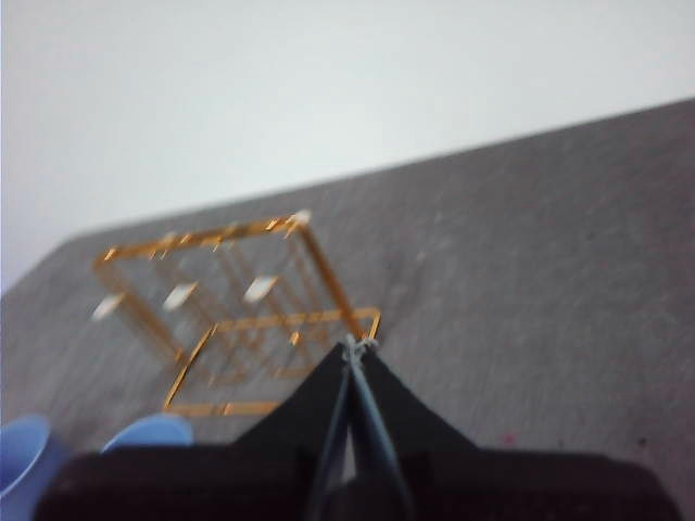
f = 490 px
<question>Need to know the nearer one: the spot at pixel (139, 276) or the spot at pixel (614, 288).</question>
<answer>the spot at pixel (614, 288)</answer>
<question>Need to know the nearer one: the spot at pixel (394, 424) or the spot at pixel (413, 42).</question>
<answer>the spot at pixel (394, 424)</answer>
<question>Need to know the nearer one: the spot at pixel (290, 367) or the spot at pixel (369, 55).</question>
<answer>the spot at pixel (290, 367)</answer>
<question>Work out how far the spot at pixel (633, 426) is from the camera's viewpoint. Roughly is fine.</question>
<answer>35 cm</answer>
<question>Tell me how far it is between the spot at pixel (369, 55) and the spot at pixel (290, 367). Roughly is fine.</question>
<answer>47 cm</answer>
<question>Can you measure the spot at pixel (413, 42) to the spot at pixel (394, 424)? Roughly is fine.</question>
<answer>71 cm</answer>
